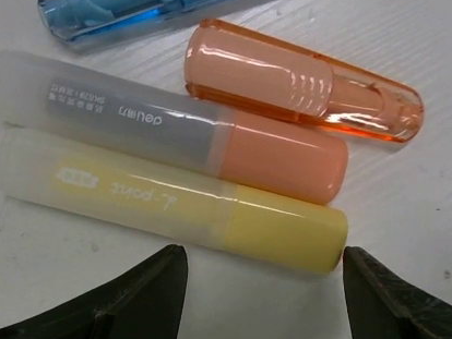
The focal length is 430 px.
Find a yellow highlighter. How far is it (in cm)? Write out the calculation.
Position in the image: (67, 174)
Endpoints: (162, 234), (179, 169)
Size in pixels = sqrt((179 - 162)^2 + (234 - 169)^2) = 67 px
Real size: about 2.3 cm
Depth = focal length * real size / size in pixels = 430 * 2.3 / 67 = 14.8 cm
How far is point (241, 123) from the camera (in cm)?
13.9
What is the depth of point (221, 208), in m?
0.142
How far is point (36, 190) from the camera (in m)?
0.140
